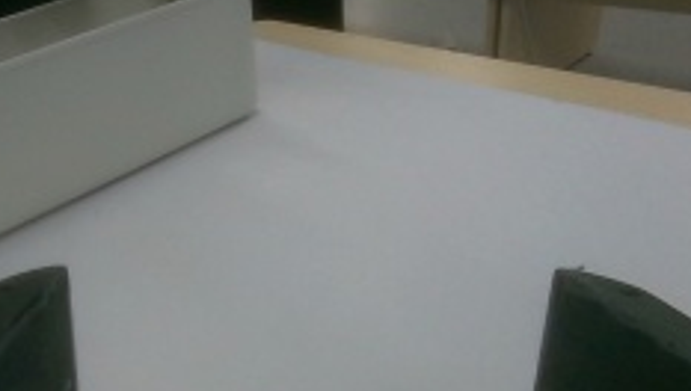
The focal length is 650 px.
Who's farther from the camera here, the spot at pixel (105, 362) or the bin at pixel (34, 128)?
bin at pixel (34, 128)

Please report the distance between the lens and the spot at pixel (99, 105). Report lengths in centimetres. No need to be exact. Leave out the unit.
36

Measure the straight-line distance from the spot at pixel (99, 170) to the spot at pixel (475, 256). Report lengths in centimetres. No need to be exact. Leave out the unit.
22

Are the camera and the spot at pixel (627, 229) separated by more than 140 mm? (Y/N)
Y.

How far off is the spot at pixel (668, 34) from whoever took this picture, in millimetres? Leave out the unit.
2312

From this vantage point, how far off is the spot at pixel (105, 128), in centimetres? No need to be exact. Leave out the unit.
37

